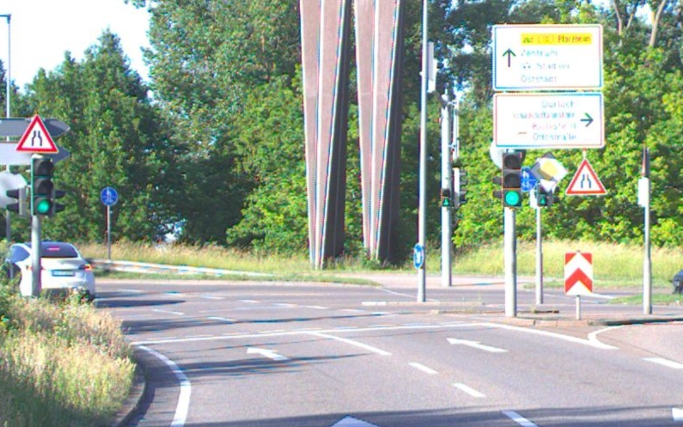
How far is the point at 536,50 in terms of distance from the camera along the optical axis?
59.3 meters

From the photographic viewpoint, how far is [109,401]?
27.0 metres

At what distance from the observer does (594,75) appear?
59239mm

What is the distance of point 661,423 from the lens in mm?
25668

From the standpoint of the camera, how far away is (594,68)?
194 ft
